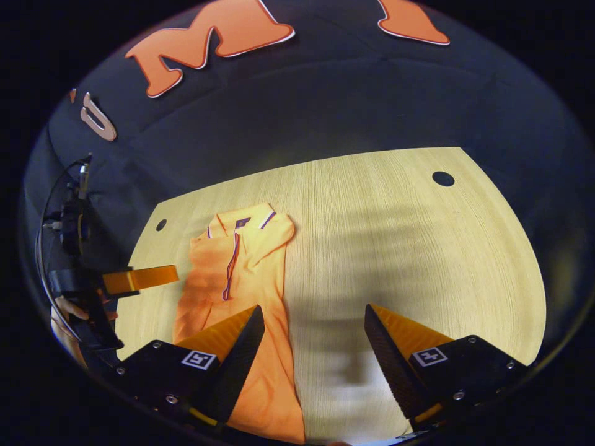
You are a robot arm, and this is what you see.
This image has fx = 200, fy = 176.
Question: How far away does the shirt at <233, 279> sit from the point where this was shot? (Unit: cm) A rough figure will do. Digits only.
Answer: 35

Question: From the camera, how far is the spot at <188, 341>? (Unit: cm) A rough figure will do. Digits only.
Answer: 8

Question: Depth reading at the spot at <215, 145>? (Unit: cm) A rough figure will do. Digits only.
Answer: 46

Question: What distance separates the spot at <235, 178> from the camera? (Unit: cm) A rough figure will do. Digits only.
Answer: 59

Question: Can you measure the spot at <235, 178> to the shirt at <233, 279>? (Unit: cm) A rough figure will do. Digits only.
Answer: 38

